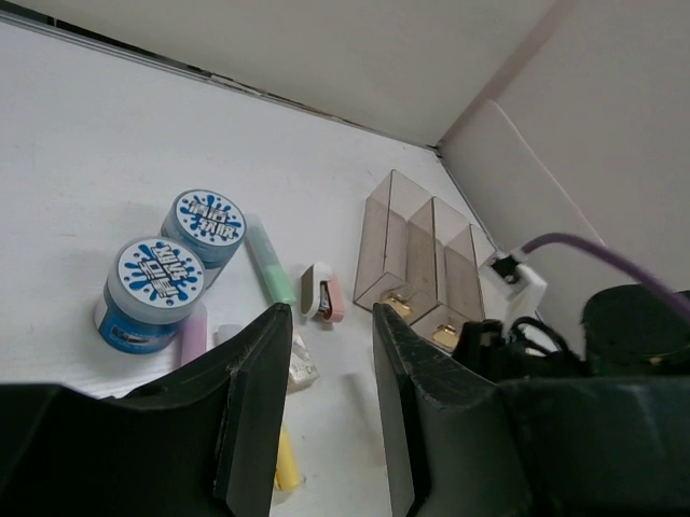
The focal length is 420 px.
The direction from the yellow highlighter at (288, 479) to the green highlighter at (281, 291) in the image: down or up? Up
where is the pink stapler at (321, 295) relative to the yellow highlighter at (288, 479) in camera left/right, up/down, forward/back terms? [inches] Roughly is fine. Right by 1 inch / up by 5 inches / forward by 5 inches
Do you think the pink stapler at (321, 295) is too wide for the gripper fingers if they open to 0.7 inches? (Y/N) Y
